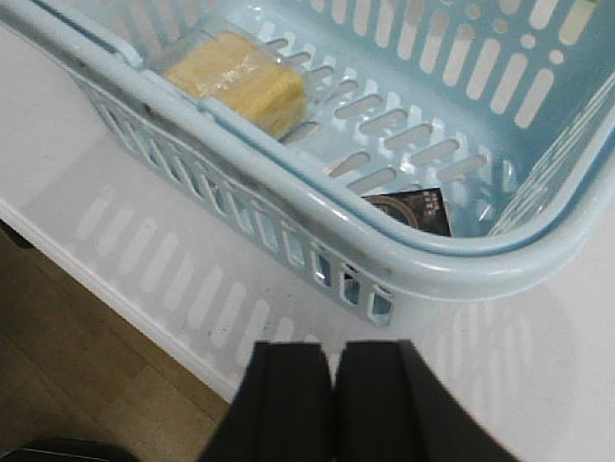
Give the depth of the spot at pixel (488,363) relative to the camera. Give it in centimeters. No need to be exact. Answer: roughly 38 cm
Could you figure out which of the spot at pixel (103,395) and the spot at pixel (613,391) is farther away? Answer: the spot at pixel (103,395)
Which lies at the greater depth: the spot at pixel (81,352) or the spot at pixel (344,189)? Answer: the spot at pixel (81,352)
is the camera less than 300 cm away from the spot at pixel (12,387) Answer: yes
